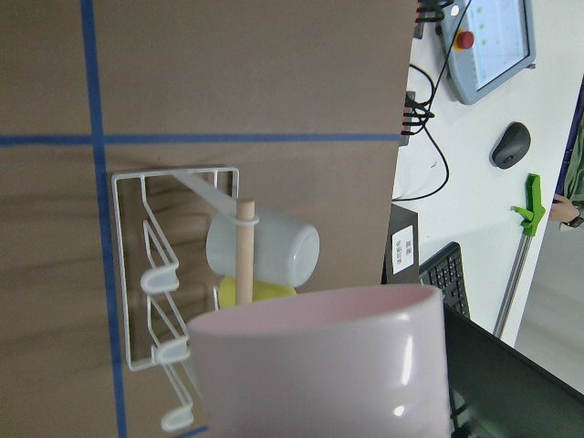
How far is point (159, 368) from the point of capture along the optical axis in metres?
0.508

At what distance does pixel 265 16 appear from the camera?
45.1 cm

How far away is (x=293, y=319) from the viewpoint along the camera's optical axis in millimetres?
136

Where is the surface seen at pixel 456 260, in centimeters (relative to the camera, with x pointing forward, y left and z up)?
(92.1, -35.7, -9.4)

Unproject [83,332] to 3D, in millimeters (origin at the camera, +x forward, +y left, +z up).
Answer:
(446, 222, -122)

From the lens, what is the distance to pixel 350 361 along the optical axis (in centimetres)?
9.2

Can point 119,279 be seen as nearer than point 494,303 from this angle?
Yes

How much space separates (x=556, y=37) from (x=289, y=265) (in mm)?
901

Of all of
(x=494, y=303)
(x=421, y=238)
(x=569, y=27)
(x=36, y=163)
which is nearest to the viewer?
(x=36, y=163)

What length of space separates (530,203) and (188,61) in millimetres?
931

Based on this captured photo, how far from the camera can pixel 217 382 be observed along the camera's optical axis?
0.345 ft

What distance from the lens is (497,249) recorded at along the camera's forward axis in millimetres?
1031

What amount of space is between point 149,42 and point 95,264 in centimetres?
22.6

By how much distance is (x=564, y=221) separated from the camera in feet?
4.753

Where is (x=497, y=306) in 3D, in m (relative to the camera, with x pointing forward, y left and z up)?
(1.115, -0.541, -0.234)

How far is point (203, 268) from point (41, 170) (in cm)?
19.7

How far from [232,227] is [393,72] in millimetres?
340

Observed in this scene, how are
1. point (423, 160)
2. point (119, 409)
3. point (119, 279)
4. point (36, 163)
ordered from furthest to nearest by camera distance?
point (423, 160) → point (119, 409) → point (119, 279) → point (36, 163)

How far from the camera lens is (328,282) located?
2.017 feet

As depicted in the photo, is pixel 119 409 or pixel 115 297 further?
pixel 119 409

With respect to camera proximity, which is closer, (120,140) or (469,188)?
(120,140)

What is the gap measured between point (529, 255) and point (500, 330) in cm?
22.2

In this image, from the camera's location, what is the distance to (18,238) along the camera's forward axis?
1.273ft
